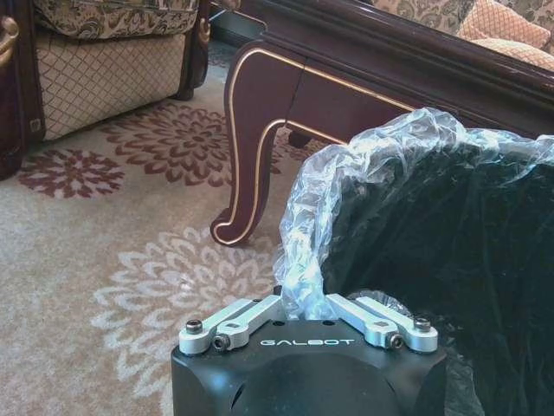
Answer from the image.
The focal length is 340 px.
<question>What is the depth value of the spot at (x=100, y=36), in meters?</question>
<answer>about 0.767 meters</answer>
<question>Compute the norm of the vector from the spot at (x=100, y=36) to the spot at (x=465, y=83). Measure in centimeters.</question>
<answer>about 75.8 centimeters</answer>
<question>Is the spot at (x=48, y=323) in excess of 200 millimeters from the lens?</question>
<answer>yes</answer>
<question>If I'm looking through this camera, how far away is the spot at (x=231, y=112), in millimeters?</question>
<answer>about 617 millimeters</answer>
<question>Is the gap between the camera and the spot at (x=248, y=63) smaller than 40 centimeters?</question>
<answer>no</answer>
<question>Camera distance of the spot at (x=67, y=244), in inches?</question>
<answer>about 25.0 inches</answer>
